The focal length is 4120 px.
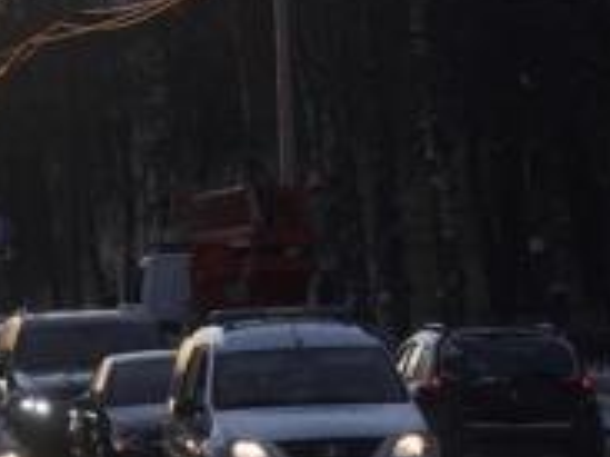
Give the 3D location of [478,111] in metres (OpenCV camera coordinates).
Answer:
(2.27, -1.53, 53.85)

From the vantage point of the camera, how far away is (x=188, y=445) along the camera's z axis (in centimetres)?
3110

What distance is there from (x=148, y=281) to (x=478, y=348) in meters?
32.3

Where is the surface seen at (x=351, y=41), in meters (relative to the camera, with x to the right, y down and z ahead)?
(0.73, -2.93, 64.67)

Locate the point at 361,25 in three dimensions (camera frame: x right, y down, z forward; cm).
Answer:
(87, -313, 6333)

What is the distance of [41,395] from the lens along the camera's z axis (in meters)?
41.1

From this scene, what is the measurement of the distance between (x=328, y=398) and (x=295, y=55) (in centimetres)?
3919

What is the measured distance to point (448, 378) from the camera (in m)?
37.2

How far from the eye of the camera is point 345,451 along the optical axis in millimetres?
29672

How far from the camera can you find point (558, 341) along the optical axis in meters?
37.3

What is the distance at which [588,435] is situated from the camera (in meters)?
36.4

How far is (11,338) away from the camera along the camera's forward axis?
43.0 m

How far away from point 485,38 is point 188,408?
1963 centimetres

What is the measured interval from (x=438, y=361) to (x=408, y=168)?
29.2 metres

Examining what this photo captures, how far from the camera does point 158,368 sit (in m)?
36.9

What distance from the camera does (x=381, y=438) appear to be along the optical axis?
97.5 feet
